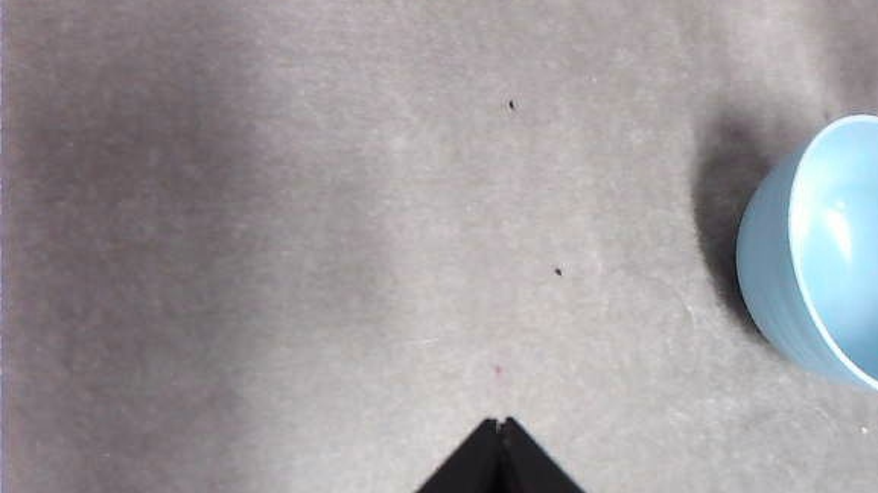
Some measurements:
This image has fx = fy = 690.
**Question:** if the hand moves 50cm straight ahead, does it still fall short of the bowl seen at (860, 254)
Write 1 for yes and 0 for no.
**Answer:** 0

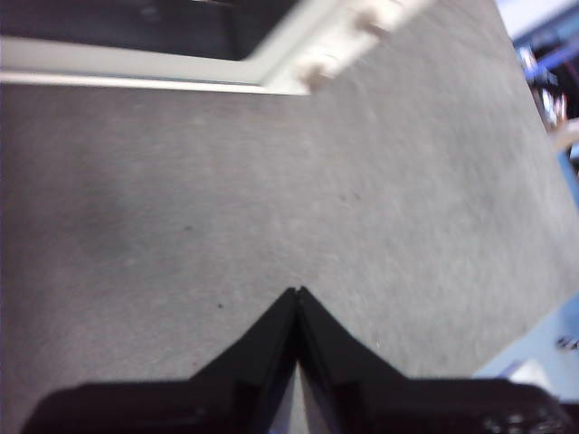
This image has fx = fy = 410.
**Question:** if the hand moves 20cm straight ahead, does it still fall short of the oven seen at (271, 55)
Write 1 for yes and 0 for no.
**Answer:** 1

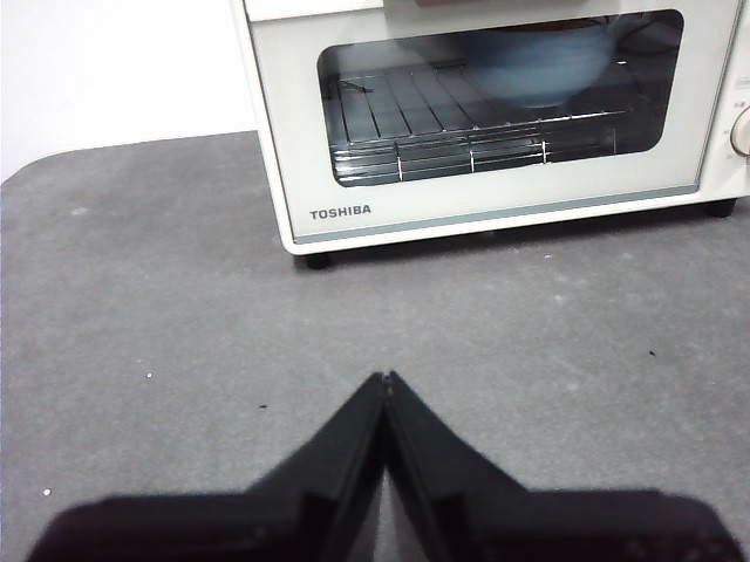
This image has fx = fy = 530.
**Question:** if the hand moves 10cm straight ahead, does it still fall short of the blue bowl seen at (534, 68)
Write 1 for yes and 0 for no.
**Answer:** 1

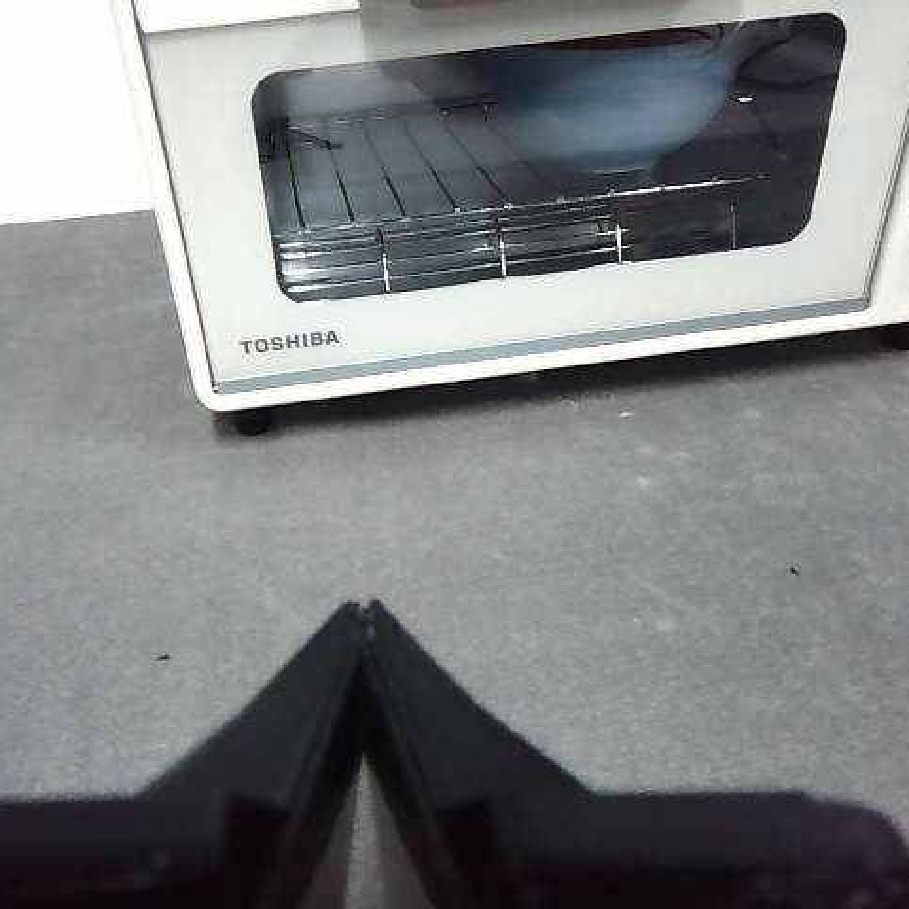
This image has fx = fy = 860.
**Question:** if the hand moves 20cm straight ahead, does it still fall short of the blue bowl seen at (605, 105)
Write 1 for yes and 0 for no.
**Answer:** 1

